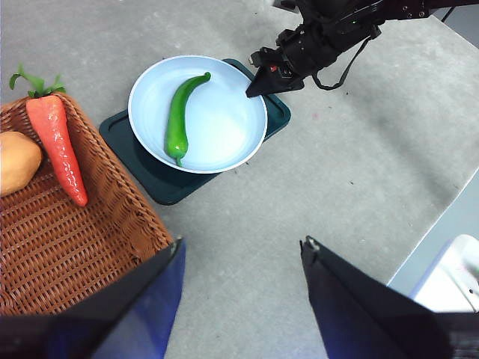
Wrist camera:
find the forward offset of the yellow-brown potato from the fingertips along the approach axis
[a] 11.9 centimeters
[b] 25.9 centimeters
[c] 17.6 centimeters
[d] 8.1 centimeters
b
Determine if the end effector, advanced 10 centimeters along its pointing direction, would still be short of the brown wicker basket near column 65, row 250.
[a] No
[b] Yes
b
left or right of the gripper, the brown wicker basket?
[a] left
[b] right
a
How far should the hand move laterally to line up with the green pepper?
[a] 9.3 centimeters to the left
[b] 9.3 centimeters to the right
a
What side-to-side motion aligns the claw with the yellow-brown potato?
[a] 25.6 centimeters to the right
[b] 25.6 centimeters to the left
b
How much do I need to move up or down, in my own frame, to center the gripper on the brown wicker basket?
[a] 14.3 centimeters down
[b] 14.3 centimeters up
a
